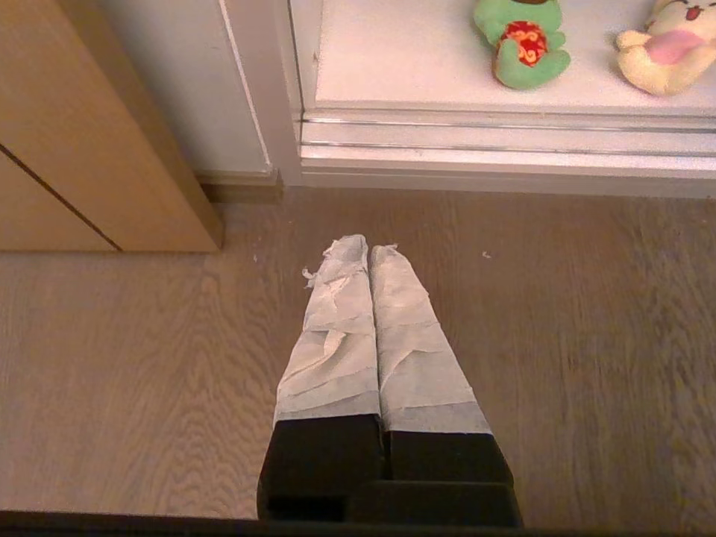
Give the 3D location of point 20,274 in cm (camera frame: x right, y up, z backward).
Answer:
(-51.7, -0.9, -69.7)

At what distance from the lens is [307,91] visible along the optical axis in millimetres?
715

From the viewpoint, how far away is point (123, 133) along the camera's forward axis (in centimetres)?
42.7

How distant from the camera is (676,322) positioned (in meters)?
0.710

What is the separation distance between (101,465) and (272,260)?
1.195 ft

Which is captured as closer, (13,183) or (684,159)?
(13,183)

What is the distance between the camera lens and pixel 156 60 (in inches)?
19.36

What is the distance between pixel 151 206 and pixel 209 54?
0.188 metres

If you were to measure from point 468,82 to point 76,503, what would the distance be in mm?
803

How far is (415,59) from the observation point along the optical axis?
75.7 centimetres

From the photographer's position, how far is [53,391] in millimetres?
644

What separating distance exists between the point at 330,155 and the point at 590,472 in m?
0.549

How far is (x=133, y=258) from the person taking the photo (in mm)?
710

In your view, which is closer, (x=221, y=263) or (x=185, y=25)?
(x=185, y=25)

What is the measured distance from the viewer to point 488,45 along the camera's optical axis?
30.21 inches

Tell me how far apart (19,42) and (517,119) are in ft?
2.060

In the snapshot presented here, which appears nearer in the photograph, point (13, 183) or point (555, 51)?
point (13, 183)

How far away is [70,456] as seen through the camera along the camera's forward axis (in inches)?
24.27

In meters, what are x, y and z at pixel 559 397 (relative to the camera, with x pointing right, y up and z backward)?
(0.267, -0.172, -0.670)

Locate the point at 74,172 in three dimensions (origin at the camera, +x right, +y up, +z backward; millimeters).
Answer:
(-301, 102, -489)

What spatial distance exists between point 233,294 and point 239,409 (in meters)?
0.164
